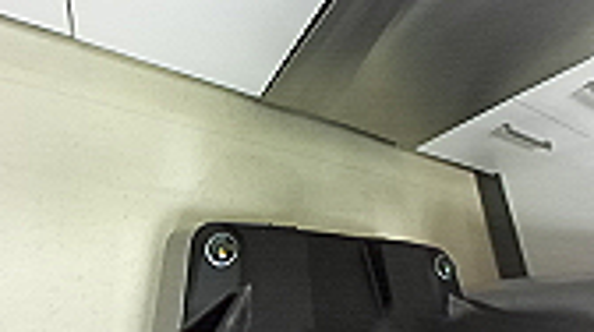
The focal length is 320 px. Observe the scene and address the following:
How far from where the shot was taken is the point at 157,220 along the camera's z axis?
2.545 feet

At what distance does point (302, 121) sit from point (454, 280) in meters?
0.648

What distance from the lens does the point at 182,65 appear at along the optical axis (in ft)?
2.754

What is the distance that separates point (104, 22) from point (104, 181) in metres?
0.367

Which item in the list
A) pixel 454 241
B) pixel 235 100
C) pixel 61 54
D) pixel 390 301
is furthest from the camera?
pixel 454 241

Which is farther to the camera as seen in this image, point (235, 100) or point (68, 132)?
point (235, 100)

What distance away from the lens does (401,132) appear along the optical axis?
1.098 m

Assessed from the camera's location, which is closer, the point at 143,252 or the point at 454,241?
the point at 143,252

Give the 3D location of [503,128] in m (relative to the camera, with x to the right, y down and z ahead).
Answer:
(0.688, -0.124, 1.067)

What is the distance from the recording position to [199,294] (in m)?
0.481

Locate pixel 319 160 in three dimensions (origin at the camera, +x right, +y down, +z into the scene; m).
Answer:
(0.077, -0.018, 1.072)

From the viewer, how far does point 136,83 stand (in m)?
0.870

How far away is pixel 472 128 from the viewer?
3.535 ft

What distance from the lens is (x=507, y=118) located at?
1022 mm

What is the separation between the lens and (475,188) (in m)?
1.428

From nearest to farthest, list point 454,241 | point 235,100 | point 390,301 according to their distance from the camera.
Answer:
1. point 390,301
2. point 235,100
3. point 454,241

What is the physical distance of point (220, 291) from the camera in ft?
1.637

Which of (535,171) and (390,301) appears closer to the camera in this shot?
(390,301)

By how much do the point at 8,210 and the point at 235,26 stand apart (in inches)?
24.31

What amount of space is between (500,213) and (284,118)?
3.257 feet

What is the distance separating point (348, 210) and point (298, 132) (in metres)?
0.305

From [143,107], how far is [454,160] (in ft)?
3.738

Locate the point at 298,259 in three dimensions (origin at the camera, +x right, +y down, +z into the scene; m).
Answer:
(0.003, 0.170, 0.581)
